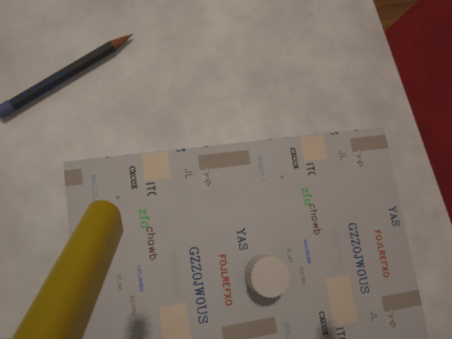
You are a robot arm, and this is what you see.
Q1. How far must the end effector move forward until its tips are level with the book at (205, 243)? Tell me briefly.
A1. 0.098 meters more.

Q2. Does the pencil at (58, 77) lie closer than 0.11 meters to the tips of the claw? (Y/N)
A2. N.

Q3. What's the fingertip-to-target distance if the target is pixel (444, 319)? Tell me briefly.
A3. Around 0.240 meters to pixel (444, 319).

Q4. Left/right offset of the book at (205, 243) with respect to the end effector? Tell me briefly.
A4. Around 0.032 meters to the left.

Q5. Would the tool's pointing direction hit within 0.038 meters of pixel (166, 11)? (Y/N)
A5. N.

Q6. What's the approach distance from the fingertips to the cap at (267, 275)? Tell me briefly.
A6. The cap at (267, 275): 0.075 meters.

